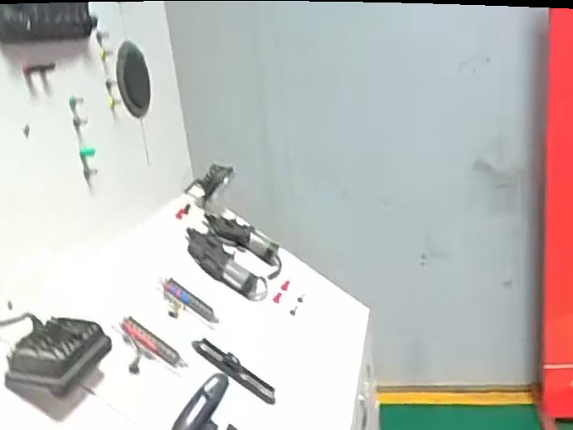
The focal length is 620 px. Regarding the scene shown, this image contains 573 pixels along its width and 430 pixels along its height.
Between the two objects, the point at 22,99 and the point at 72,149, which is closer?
the point at 22,99

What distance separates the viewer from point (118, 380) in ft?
2.52

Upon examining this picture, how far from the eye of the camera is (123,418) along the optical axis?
0.73m

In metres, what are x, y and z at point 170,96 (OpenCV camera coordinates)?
(-0.233, -0.237, 1.237)

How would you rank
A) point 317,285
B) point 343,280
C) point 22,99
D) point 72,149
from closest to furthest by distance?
point 22,99, point 72,149, point 317,285, point 343,280

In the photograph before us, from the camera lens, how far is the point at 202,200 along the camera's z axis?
1.32 meters

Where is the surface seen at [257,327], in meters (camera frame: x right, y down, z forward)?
(-0.054, 0.209, 1.152)

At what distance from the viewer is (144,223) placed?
1.05 m

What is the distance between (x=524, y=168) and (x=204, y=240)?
1.33 meters

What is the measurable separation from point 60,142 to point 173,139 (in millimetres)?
432

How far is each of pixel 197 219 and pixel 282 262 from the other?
19.7cm

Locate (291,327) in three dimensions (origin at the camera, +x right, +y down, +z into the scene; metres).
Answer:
(0.009, 0.217, 1.197)

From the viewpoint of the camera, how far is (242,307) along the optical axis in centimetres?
113.2

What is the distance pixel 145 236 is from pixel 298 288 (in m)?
0.36

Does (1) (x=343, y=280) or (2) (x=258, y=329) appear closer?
(2) (x=258, y=329)

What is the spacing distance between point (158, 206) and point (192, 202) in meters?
0.17

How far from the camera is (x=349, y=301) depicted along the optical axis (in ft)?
4.43

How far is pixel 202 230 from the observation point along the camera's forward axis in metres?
1.19

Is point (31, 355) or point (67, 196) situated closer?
point (31, 355)

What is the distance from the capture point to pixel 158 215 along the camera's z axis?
111.7cm

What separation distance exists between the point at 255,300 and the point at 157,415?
392 mm

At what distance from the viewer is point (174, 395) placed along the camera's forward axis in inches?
32.59

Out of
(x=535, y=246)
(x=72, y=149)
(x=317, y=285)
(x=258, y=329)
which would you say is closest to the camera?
(x=72, y=149)
